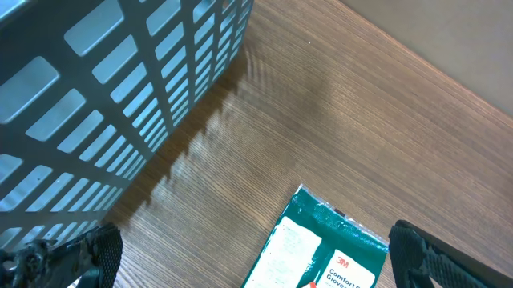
If the camera had to face the grey slatted basket at (95, 95) squarely, which way would it rotate, right or left?
=> left
After a horizontal flip of this photo, the green glove packet at (321, 248) would be on which side of the gripper: right or left?
=> left
